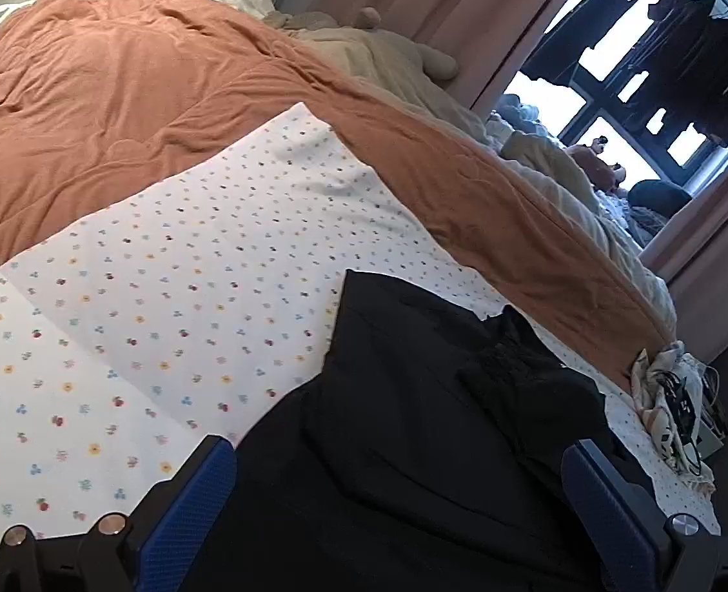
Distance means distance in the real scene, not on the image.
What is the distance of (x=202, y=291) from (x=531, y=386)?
0.346 meters

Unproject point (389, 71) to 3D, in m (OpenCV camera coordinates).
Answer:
(0.050, -0.539, 0.842)

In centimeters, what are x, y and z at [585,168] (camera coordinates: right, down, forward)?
(113.4, -68.7, 176.1)

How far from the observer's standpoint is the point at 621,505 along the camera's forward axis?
67 mm

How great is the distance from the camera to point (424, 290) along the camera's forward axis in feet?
1.582

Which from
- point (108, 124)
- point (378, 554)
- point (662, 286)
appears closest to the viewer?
point (378, 554)

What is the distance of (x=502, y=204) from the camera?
662 mm

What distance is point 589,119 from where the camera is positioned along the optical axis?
6.222 ft

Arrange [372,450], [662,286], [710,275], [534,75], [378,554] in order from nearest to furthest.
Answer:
[378,554] < [372,450] < [662,286] < [710,275] < [534,75]

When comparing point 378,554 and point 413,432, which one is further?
point 413,432

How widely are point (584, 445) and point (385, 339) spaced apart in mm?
296

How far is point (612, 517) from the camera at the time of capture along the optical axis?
0.068m

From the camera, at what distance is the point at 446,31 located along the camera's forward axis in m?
1.133

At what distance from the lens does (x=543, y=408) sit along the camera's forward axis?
0.382 metres

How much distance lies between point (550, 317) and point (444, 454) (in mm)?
474

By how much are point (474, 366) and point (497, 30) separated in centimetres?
119.3

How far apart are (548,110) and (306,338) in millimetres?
2224

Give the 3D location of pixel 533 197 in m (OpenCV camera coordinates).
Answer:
(0.315, -0.191, 0.685)

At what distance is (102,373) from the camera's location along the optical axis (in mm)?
218

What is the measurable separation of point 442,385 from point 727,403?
186.3cm

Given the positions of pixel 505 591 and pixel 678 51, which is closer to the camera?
pixel 505 591

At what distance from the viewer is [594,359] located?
67.2 cm
